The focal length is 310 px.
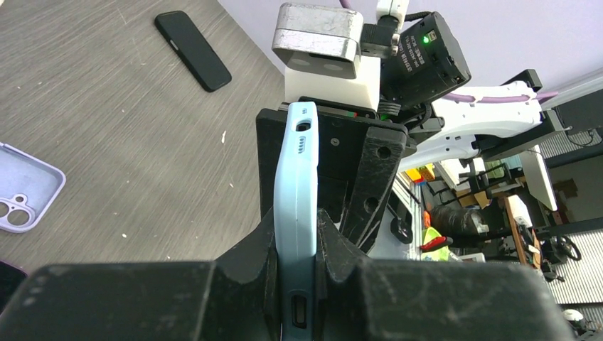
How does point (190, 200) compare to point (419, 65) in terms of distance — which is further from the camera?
point (190, 200)

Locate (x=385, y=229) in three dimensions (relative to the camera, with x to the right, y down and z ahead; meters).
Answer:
(0.238, 0.164, 0.869)

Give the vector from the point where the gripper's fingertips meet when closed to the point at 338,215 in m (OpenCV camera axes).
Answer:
(0.030, 0.014, 0.074)

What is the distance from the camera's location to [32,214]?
315mm

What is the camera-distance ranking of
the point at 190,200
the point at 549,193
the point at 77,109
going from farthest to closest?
the point at 549,193, the point at 190,200, the point at 77,109

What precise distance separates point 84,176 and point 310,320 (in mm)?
379

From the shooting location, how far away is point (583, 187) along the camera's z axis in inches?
147.47

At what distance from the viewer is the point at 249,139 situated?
0.592 metres

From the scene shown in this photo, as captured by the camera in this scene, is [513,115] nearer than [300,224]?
No

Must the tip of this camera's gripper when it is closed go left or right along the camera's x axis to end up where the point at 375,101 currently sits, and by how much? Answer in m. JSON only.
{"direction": "right", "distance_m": 0.048}

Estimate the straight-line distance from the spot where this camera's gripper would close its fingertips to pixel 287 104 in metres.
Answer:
0.080

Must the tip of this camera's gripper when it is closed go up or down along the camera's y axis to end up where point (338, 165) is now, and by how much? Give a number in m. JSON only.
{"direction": "up", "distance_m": 0.022}

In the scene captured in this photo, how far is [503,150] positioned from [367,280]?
501mm

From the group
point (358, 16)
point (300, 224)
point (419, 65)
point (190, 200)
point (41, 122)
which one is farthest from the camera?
point (190, 200)

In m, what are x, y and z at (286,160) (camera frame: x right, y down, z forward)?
(-0.004, -0.003, 0.094)

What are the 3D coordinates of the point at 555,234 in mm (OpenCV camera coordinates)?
(2765, 695, 3313)

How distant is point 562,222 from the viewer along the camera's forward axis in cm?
361.2

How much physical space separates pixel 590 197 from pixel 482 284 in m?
4.982

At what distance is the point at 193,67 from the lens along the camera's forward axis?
1.747ft

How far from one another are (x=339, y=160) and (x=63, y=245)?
32.1 cm

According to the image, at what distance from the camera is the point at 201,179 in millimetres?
483

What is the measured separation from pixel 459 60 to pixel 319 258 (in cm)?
20.4

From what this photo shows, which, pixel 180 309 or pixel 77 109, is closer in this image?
pixel 180 309

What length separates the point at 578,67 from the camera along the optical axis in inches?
25.12

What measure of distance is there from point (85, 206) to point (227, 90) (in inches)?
12.95

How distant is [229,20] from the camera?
2.198ft

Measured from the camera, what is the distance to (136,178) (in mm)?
408
